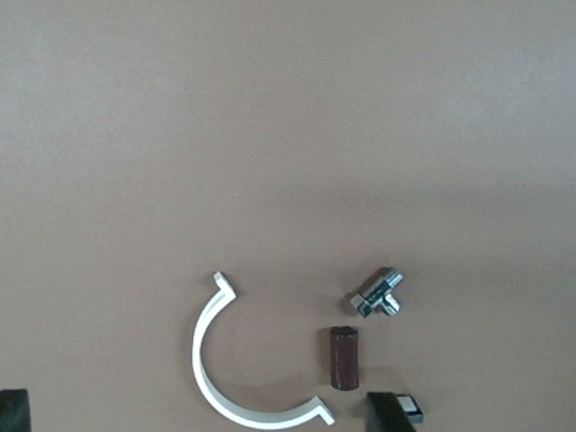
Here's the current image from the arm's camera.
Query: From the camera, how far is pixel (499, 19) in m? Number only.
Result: 0.598
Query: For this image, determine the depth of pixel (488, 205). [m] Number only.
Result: 0.623
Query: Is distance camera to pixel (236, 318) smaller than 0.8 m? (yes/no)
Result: yes
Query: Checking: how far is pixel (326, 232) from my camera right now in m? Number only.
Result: 0.602
